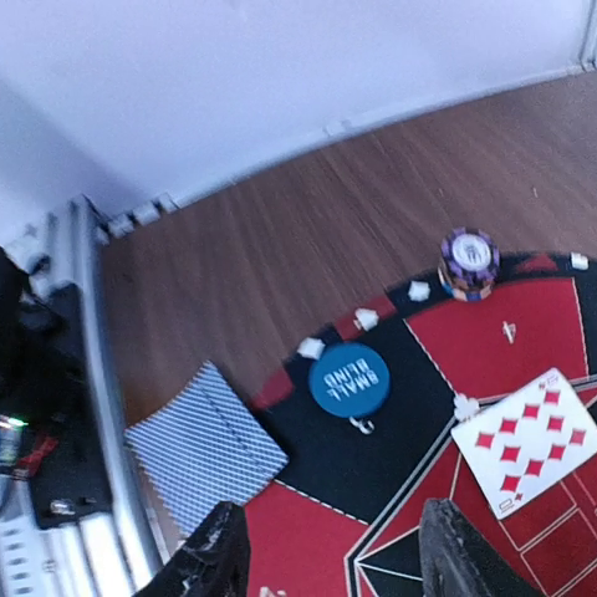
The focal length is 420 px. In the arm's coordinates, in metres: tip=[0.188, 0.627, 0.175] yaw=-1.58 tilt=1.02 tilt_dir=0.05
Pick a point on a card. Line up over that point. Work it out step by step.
Card: pixel (527, 440)
Going straight down, the gripper lands at: (363, 540)
Offset right in the picture: about 0.101 m
Offset up in the picture: about 0.048 m
Picture right, in the arm's axes = (cos(yaw), sin(yaw)) = (cos(-1.58), sin(-1.58)) = (-0.009, -1.000)
Picture up, in the arm's axes = (-sin(yaw), cos(yaw)) = (1.000, -0.009)
Move = offset right * picture right + offset up * picture up = 0.101 * (-0.009, -1.000) + 0.048 * (1.000, -0.009) = (0.047, -0.101) m
New position = tip + move = (0.188, 0.627) + (0.047, -0.101) = (0.235, 0.526) m
Length of the move = sqrt(0.047^2 + (-0.101)^2) = 0.111 m
Lined up before moving (within 0.02 m)? 0.111 >= 0.02, so no
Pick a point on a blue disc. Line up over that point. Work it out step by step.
Blue disc: pixel (348, 379)
Going straight down, the gripper lands at: (363, 540)
Offset right in the picture: about -0.004 m
Offset up in the picture: about 0.097 m
Picture right, in the arm's axes = (cos(yaw), sin(yaw)) = (cos(-1.58), sin(-1.58)) = (-0.009, -1.000)
Picture up, in the arm's axes = (-sin(yaw), cos(yaw)) = (1.000, -0.009)
Move = offset right * picture right + offset up * picture up = -0.004 * (-0.009, -1.000) + 0.097 * (1.000, -0.009) = (0.097, 0.003) m
New position = tip + move = (0.188, 0.627) + (0.097, 0.003) = (0.285, 0.630) m
Length of the move = sqrt(0.097^2 + 0.003^2) = 0.097 m
Lined up before moving (within 0.02 m)? 0.097 >= 0.02, so no
